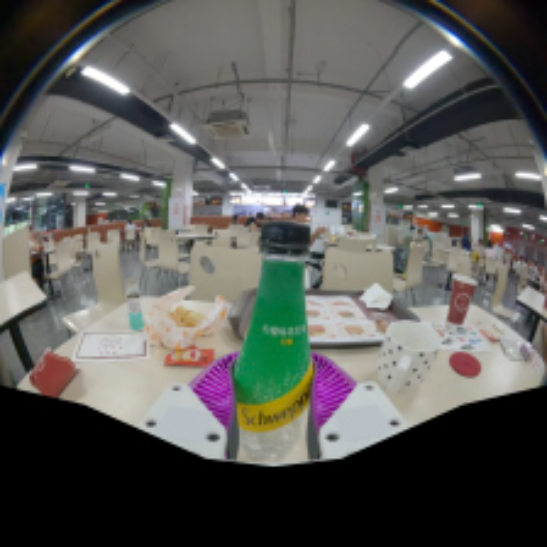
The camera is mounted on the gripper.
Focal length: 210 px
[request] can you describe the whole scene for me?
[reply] this is a wide fisheye view of a big cafeteria-style dining area with rows of pale tables and chairs under long ceiling lights. on the table up front there's a green bottle with a dark cap between purple gripper fingers, along with a tray, a spotted white cup, a red cup and some food in a wrapper. a few people can be seen in the background.
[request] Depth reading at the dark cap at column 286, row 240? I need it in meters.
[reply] 0.09
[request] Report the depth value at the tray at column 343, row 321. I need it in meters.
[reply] 0.45
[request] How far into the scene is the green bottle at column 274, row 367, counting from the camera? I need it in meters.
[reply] 0.09
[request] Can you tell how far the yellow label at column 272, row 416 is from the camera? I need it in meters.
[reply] 0.09
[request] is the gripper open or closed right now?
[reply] closed around a bottle
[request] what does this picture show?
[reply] a gripper with purple fingers holding a green bottle at a table with food and cups in a large dining hall.
